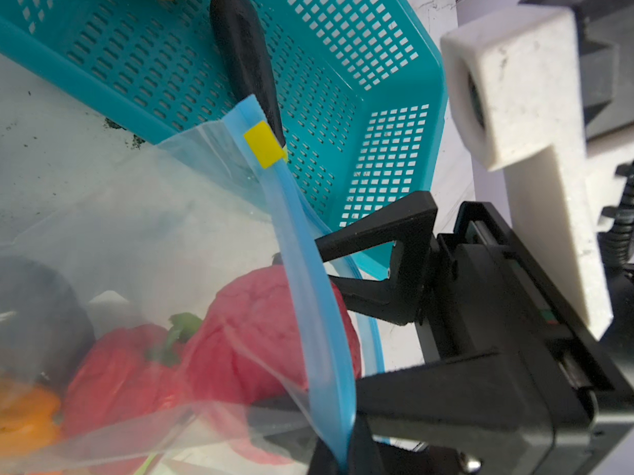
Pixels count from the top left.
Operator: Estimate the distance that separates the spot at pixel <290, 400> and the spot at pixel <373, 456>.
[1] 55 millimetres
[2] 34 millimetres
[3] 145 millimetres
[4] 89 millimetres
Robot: [2]
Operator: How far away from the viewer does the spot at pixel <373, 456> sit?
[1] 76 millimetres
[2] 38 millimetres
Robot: [1]
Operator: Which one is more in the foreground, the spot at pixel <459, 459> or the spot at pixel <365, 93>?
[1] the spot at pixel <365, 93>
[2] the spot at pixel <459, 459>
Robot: [2]
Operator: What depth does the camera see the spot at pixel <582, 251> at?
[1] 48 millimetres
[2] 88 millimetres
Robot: [2]
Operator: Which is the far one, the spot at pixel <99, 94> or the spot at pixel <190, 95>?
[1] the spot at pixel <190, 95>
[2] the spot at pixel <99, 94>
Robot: [1]
